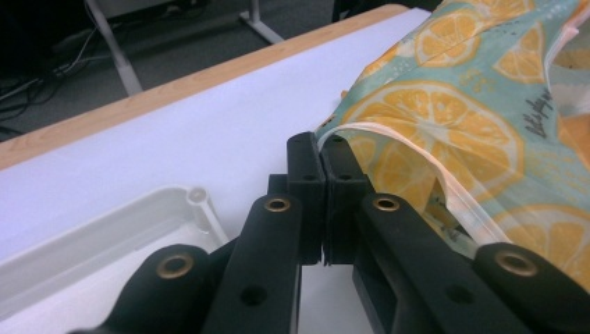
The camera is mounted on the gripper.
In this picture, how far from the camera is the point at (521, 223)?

104 mm.

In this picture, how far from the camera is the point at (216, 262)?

65 mm.

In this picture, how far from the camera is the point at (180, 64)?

1533 mm.

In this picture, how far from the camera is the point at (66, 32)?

1621 mm.

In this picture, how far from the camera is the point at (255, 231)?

68 mm.

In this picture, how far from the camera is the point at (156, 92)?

377 mm.

